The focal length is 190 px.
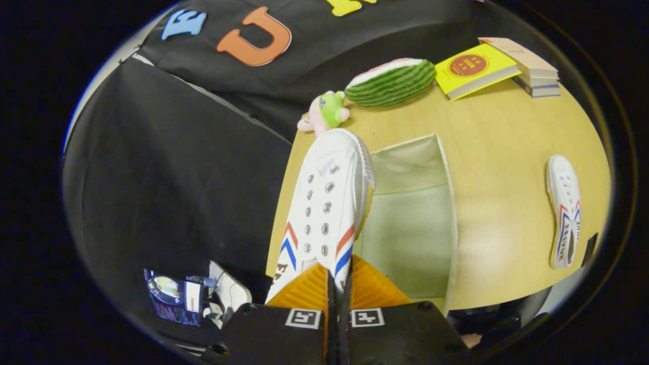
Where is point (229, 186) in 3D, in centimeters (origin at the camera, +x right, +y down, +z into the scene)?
(-49.3, 2.5, 87.6)

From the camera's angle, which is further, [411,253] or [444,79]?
[444,79]

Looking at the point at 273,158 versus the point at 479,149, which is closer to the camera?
the point at 479,149

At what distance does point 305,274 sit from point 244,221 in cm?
95.6

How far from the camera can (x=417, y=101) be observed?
0.449m

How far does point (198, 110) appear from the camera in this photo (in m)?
0.687

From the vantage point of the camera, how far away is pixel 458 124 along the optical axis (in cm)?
34.0

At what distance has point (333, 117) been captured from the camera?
55.6cm

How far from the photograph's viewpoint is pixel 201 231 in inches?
30.11

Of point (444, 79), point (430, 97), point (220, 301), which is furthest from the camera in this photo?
point (220, 301)

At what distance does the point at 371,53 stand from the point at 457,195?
0.622 metres

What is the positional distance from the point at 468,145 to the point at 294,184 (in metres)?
0.545

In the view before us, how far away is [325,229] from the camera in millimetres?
137

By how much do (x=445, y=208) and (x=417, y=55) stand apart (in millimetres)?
638

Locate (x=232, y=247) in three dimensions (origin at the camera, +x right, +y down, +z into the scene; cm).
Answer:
(-52.5, 41.1, 88.7)

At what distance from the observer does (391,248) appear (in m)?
0.336

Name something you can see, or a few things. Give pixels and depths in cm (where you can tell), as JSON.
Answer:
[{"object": "yellow book", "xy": [473, 69]}, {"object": "open pale green storage box", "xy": [420, 227], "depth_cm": 31.7}, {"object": "wooden table", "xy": [500, 147]}, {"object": "white canvas shoe", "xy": [325, 205], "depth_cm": 14.8}, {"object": "watermelon-slice plush", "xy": [391, 82], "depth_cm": 39.9}]

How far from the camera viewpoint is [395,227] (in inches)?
13.90
